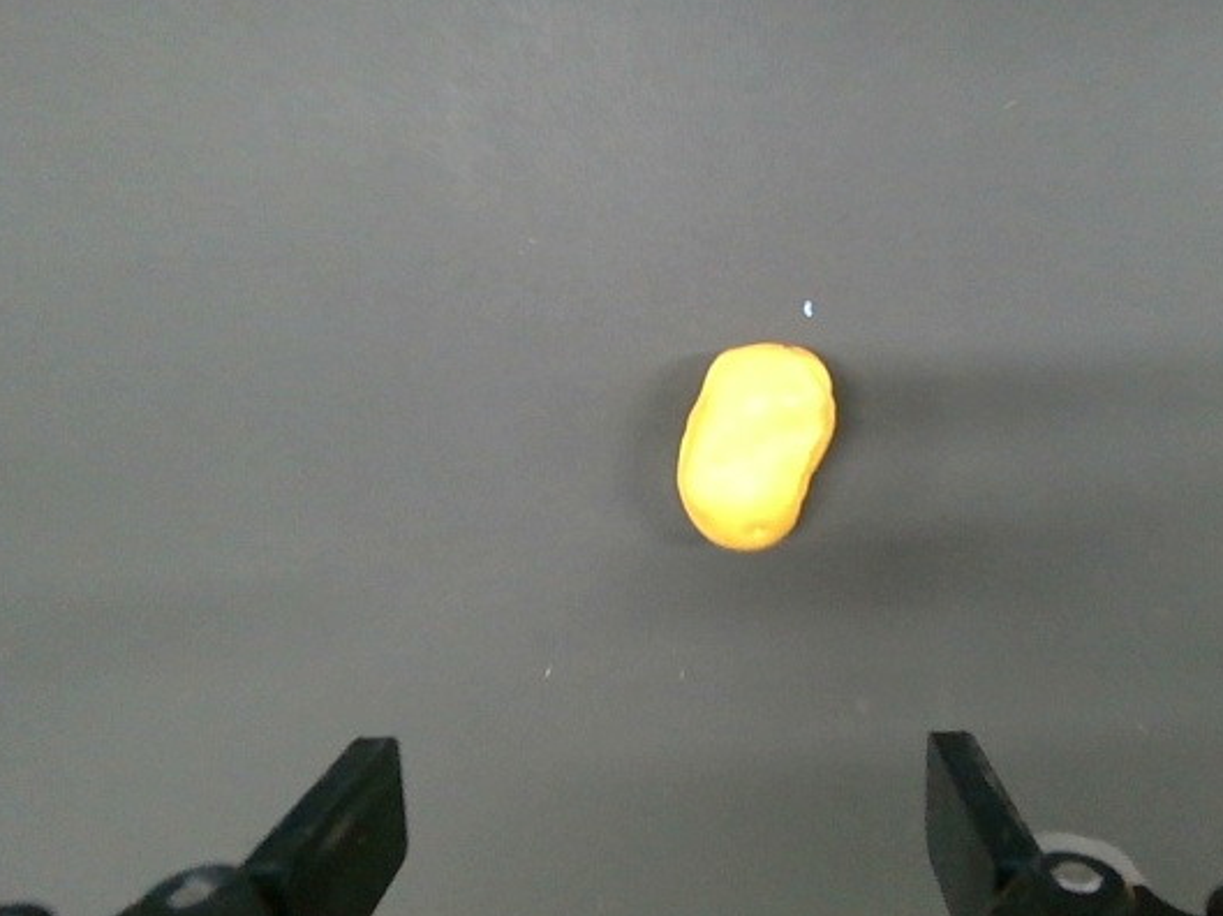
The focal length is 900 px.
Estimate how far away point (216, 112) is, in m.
0.371
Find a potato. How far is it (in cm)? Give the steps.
Location: (759, 426)
Opposite edges: (713, 543), (792, 348)
Apparent span = √((792 - 713)² + (543 - 348)²) = 210 px
True span ≈ 8.8 cm
Depth = focal length × true span / apparent span = 900 × 8.8 / 210 = 37.7 cm
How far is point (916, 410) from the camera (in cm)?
41.1
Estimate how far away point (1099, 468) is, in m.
0.420
